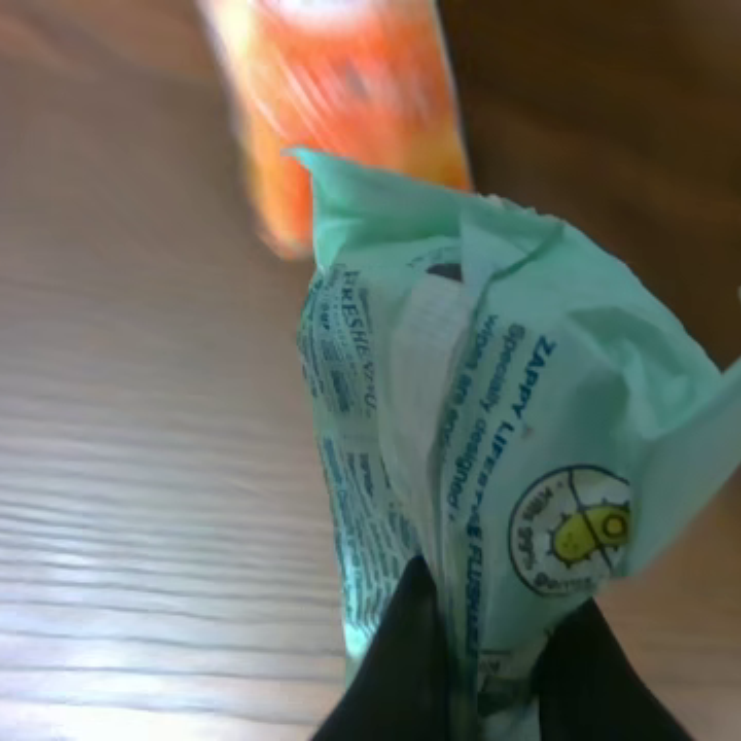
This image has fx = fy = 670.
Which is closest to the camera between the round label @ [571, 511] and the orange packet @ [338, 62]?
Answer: round label
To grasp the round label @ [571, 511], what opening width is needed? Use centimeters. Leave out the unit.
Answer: 1.2
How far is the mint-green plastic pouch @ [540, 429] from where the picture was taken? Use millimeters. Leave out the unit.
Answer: 65
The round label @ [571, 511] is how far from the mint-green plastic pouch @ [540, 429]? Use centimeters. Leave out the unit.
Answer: 0.9
